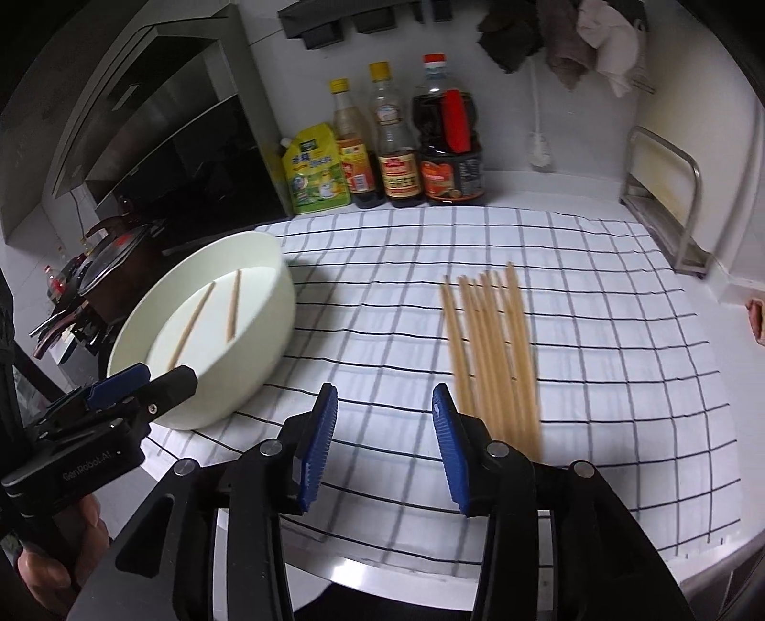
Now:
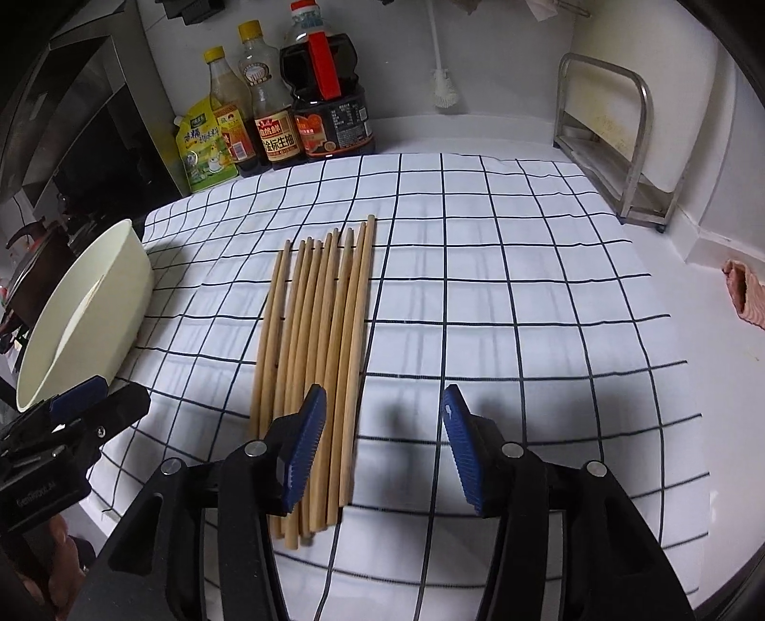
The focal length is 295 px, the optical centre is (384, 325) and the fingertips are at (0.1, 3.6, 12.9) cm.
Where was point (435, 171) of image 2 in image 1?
[547, 228]
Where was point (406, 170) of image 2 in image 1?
[525, 224]
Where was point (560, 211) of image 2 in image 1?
[637, 267]
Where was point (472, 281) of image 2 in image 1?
[589, 318]
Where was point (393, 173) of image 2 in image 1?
[515, 226]
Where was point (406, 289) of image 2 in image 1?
[551, 323]
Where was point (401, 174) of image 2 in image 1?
[522, 228]
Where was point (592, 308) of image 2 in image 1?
[661, 337]
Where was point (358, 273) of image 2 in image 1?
[517, 308]
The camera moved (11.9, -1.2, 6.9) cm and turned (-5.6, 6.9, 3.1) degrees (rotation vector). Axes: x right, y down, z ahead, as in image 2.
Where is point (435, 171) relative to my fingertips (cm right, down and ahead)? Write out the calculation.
Match in image 1: (547, 228)
Lens distortion: too large to triangulate
Depth by eye ≈ 28.8 cm
Right of the camera ≈ 5.6 cm
Down from the camera ≈ -17.0 cm
From the fingertips = (right, down, depth) - fingertips = (5.6, -17.0, 28.8) - (0.1, 3.6, 12.9) = (5.5, -20.6, 15.9) cm
Would closing now pinch that exact spot? no
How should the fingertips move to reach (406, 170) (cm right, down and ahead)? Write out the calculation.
Match in image 1: (525, 224)
Lens distortion: too large to triangulate
Depth by eye ≈ 29.5 cm
Right of the camera ≈ 2.4 cm
Down from the camera ≈ -17.3 cm
From the fingertips = (right, down, depth) - fingertips = (2.4, -17.3, 29.5) - (0.1, 3.6, 12.9) = (2.3, -20.9, 16.6) cm
Would closing now pinch that exact spot? no
